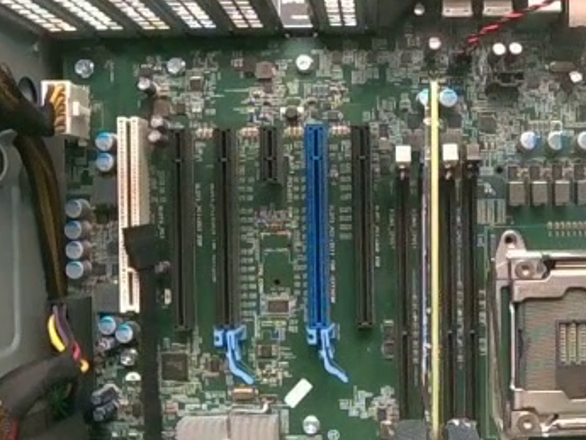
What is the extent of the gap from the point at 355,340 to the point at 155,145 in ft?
0.417

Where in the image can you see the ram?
[435, 259]

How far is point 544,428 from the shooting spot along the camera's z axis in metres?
0.292

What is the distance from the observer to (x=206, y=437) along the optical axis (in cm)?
30.7

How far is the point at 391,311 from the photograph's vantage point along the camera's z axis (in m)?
0.306

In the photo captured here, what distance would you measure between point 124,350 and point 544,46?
0.784 ft

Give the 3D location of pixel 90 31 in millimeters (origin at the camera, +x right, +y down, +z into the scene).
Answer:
(-88, -84, 311)

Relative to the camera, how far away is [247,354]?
31.4cm

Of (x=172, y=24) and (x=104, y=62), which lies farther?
(x=104, y=62)

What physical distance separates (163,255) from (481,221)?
14.7 centimetres

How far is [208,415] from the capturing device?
0.316 m

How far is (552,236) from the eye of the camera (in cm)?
29.6

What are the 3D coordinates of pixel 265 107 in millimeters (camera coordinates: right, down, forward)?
(-12, -52, 313)

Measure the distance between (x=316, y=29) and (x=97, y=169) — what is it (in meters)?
0.118

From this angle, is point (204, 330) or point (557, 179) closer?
point (557, 179)

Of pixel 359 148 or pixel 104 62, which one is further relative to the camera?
pixel 104 62

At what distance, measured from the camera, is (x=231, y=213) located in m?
0.310

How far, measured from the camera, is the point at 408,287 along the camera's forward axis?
30.3 cm
